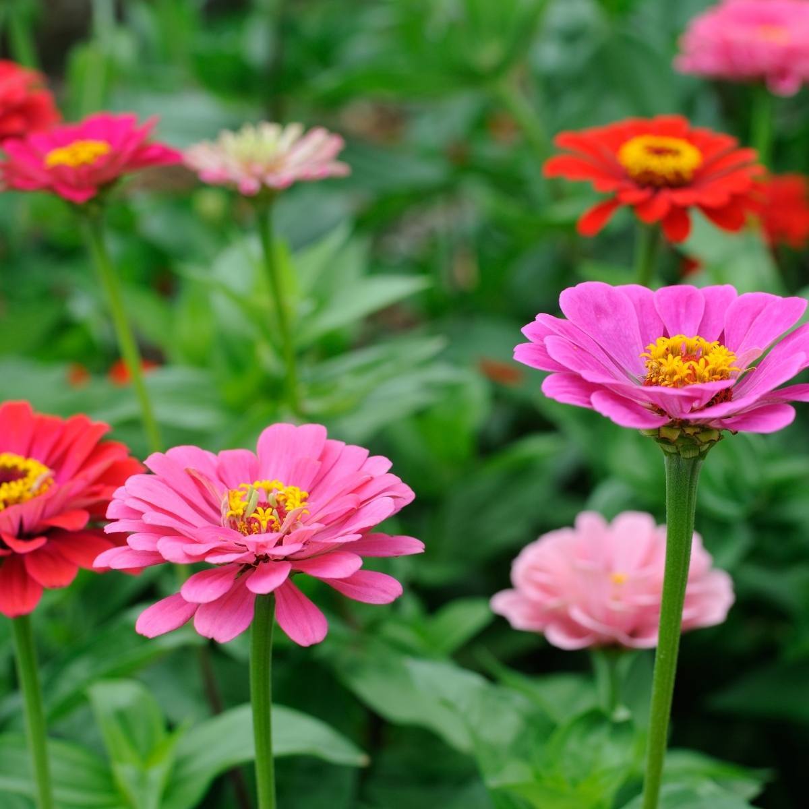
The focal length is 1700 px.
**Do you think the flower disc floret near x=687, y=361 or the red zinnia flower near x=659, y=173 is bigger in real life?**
The red zinnia flower.

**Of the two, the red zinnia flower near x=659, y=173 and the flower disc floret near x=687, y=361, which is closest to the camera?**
The closer one is the flower disc floret.

